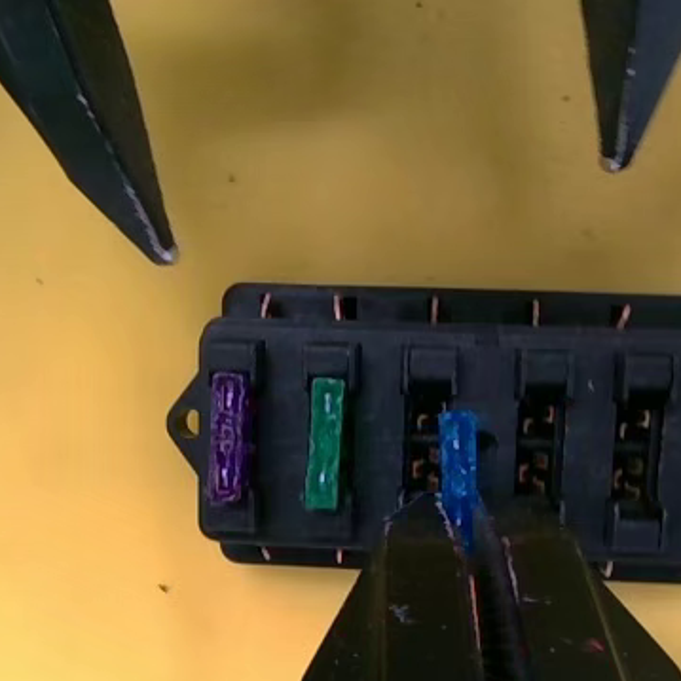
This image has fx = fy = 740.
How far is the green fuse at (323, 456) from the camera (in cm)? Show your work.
True span ≈ 2.0 cm
Endpoints: (321, 509), (328, 379)
Span in the image = √((328 − 321)² + (509 − 379)²) = 130 px
Distance from the camera = focal length × true span / span in the image = 740 × 2.0 / 130 = 11.4 cm
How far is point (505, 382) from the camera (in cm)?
11.3
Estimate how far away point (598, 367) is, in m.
0.113
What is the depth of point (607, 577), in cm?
12.3
